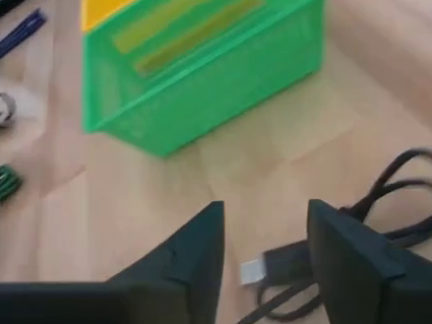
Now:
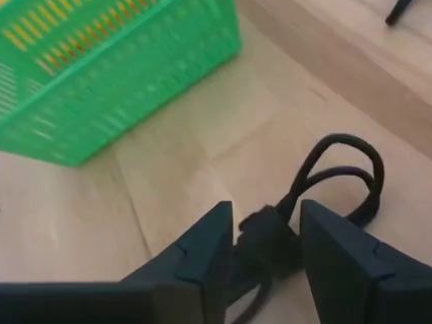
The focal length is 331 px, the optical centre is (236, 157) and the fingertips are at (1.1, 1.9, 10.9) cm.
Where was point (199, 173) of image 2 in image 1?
[275, 174]
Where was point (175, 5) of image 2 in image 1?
[273, 28]
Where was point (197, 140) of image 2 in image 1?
[274, 144]
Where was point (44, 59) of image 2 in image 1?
[138, 63]
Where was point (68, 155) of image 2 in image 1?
[159, 147]
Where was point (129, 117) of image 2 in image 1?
[216, 119]
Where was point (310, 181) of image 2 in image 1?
[388, 188]
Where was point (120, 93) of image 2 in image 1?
[212, 99]
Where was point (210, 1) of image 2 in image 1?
[304, 25]
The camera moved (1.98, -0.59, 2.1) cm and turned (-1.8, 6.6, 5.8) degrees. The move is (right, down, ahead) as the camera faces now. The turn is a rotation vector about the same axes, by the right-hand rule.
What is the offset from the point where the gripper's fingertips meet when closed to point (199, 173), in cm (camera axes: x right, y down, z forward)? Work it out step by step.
Same point in image 1: (275, 174)
Lens distortion: small
Corrected for the turn = (275, 174) rotated by (1.8, -6.6, -5.8) degrees = (238, 161)
Parallax in x = 238 - 199 = 39 px
Pixels from centre = 238 - 236 = 2 px
Depth = (focal length * move right - pixels from centre * move ahead) / parallax = (331 * 1.98 - 2 * 2.1) / 39 = (655.38 - 4.2) / 39 = 651.18 / 39 = 16.7 cm
Right of the camera = (x - centre x) * depth / focal length = (199 - 236) * 16.7 / 331 = -1.9 cm
Down from the camera = (y - centre y) * depth / focal length = (173 - 157) * 16.7 / 331 = 0.8 cm
From the fingertips = (right, down, depth) - fingertips = (-1.9, 0.8, 16.7) - (1.1, 1.9, 10.9) = (-3.0, -1.1, 5.8) cm
Is that point where the fingertips would close? no
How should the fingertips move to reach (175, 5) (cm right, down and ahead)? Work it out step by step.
Same point in image 1: (273, 28)
Lens distortion: small
Corrected for the turn = (273, 28) rotated by (1.8, -6.6, -5.8) degrees = (221, 15)
Parallax in x = 221 - 175 = 46 px
Pixels from centre = 221 - 236 = -15 px
Depth = (focal length * move right - pixels from centre * move ahead) / parallax = (331 * 1.98 - (-15) * 2.1) / 46 = (655.38 - (-31.5)) / 46 = 686.88 / 46 = 14.9 cm
Right of the camera = (x - centre x) * depth / focal length = (175 - 236) * 14.9 / 331 = -2.7 cm
Down from the camera = (y - centre y) * depth / focal length = (5 - 157) * 14.9 / 331 = -6.8 cm
From the fingertips = (right, down, depth) - fingertips = (-2.7, -6.8, 14.9) - (1.1, 1.9, 10.9) = (-3.8, -8.7, 4.0) cm
Is that point where the fingertips would close? no
